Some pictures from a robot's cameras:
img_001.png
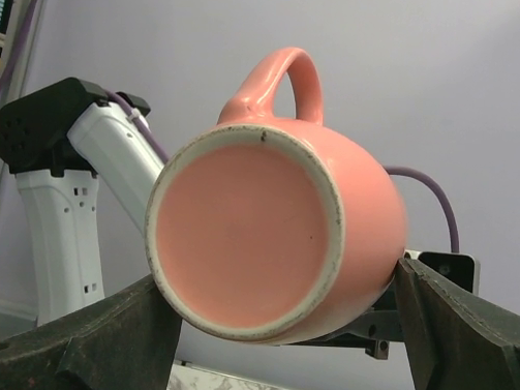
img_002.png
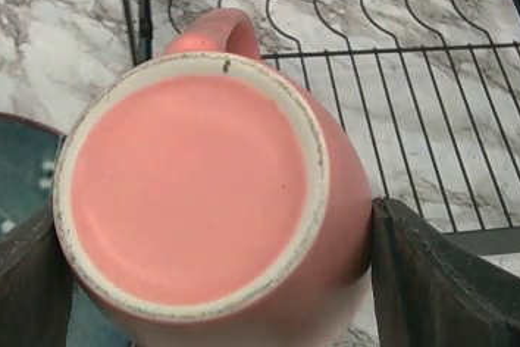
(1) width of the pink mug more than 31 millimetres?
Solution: Yes
